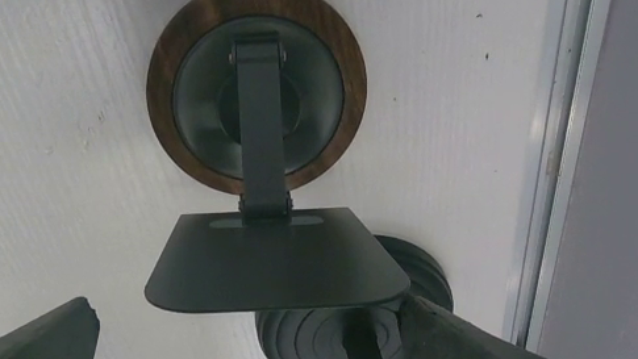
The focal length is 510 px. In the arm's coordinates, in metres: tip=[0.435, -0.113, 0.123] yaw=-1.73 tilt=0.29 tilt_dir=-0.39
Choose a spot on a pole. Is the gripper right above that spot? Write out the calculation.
Pole: pixel (349, 341)
Where the gripper would land: (234, 161)
Error right in the picture ≈ 0.061 m
Error up in the picture ≈ -0.109 m
Picture right, in the arm's axes = (cos(yaw), sin(yaw)) = (cos(-1.73), sin(-1.73)) = (-0.159, -0.987)
Picture up, in the arm's axes = (-sin(yaw), cos(yaw)) = (0.987, -0.159)
Move = error right × picture right + error up × picture up = 0.061 × (-0.159, -0.987) + (-0.109) × (0.987, -0.159) = (-0.117, -0.043) m
New position = tip + move = (0.435, -0.113) + (-0.117, -0.043) = (0.318, -0.156) m
Length of the move = √((-0.117)² + (-0.043)²) = 0.125 m
Lined up (within 0.02 m)? 0.125 ≥ 0.02, so no
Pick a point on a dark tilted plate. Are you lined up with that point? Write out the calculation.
Dark tilted plate: pixel (276, 263)
Where the gripper would land: (234, 161)
Error right in the picture ≈ 0.009 m
Error up in the picture ≈ 0.012 m (measured parallel to the ground, though from here the point appears below the landing spot)
Picture right, in the arm's axes = (cos(yaw), sin(yaw)) = (cos(-1.73), sin(-1.73)) = (-0.159, -0.987)
Picture up, in the arm's axes = (-sin(yaw), cos(yaw)) = (0.987, -0.159)
Move = error right × picture right + error up × picture up = 0.009 × (-0.159, -0.987) + 0.012 × (0.987, -0.159) = (0.010, -0.011) m
New position = tip + move = (0.435, -0.113) + (0.010, -0.011) = (0.445, -0.124) m
Length of the move = √(0.010² + (-0.011)²) = 0.015 m
Lined up (within 0.02 m)? 0.015 < 0.02, so yes
